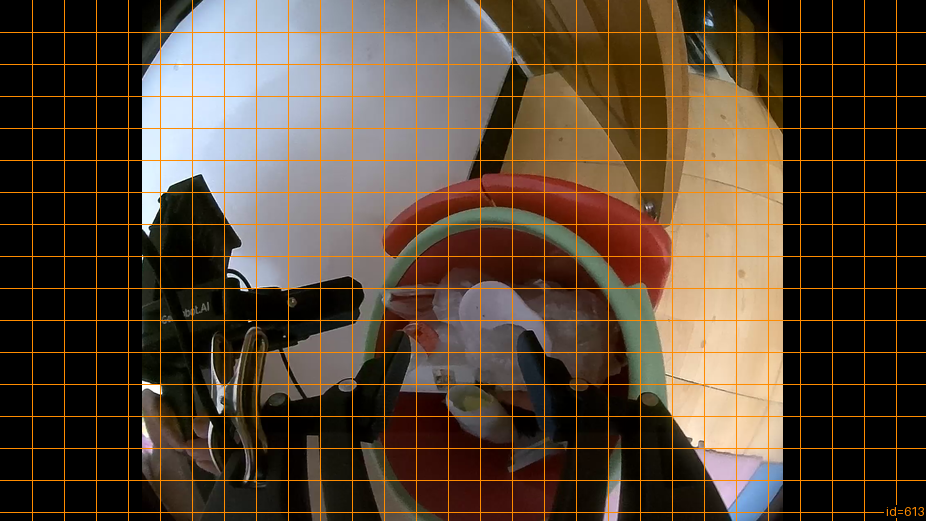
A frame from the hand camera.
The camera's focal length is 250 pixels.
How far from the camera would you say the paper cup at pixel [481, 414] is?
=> Looking through the camera, the paper cup at pixel [481, 414] is about 17.7 centimeters away.
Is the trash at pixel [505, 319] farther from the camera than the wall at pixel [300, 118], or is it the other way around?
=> In this photo, of the trash at pixel [505, 319] and the wall at pixel [300, 118], the more distant one is the wall.
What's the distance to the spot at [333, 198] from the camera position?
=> The z-distance from the camera to the spot at [333, 198] is 46.0 centimeters.
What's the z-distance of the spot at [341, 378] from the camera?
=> The distance from the camera to the spot at [341, 378] is 52.8 centimeters.
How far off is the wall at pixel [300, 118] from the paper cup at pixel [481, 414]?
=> The distance of the paper cup at pixel [481, 414] from the wall at pixel [300, 118] is about 55.3 centimeters.
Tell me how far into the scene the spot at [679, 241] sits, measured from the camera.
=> The range from the camera to the spot at [679, 241] is 44.1 centimeters.
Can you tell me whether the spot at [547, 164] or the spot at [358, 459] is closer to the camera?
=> Of the spot at [547, 164] and the spot at [358, 459], the shallower in depth is the spot at [358, 459].
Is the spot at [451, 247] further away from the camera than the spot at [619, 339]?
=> Yes
